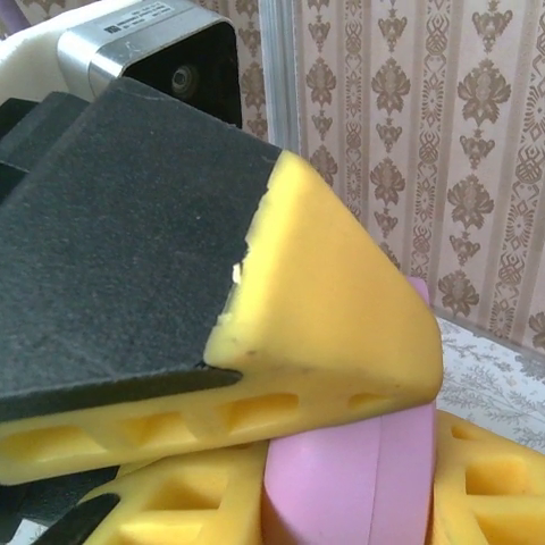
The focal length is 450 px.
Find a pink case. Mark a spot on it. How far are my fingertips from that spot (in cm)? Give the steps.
Where the fingertips would meet: at (342, 441), depth: about 9.3 cm
Pink case: at (352, 483), depth: about 6.0 cm
Forward = object depth - fingertip depth = 6.0 - 9.3 = -3.3 cm
Right of the fingertips: about 0.1 cm
Down from the fingertips: about -0.7 cm
Straight-line distance = sqrt(forward^2 + right^2 + down^2) = sqrt((-3.3)^2 + 0.1^2 + (-0.7)^2) = 3.4 cm
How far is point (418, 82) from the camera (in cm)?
58.4
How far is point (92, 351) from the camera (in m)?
0.044
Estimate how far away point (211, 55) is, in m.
0.120
